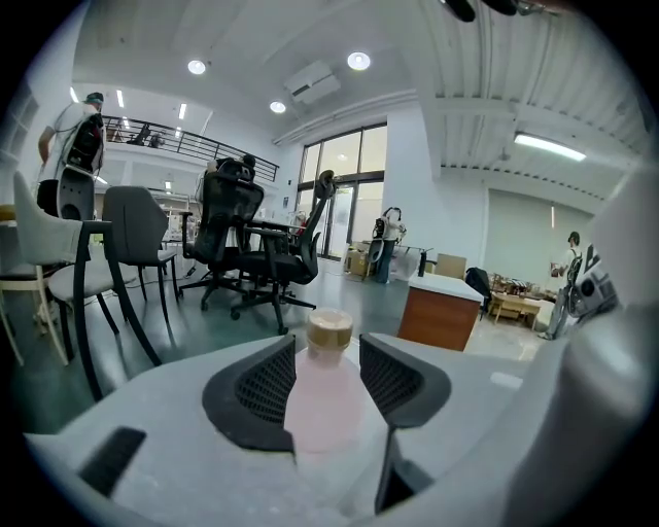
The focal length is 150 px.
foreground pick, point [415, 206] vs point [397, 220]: point [397, 220]
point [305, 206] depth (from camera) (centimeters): 574
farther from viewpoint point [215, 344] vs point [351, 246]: point [351, 246]
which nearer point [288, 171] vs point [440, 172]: point [440, 172]
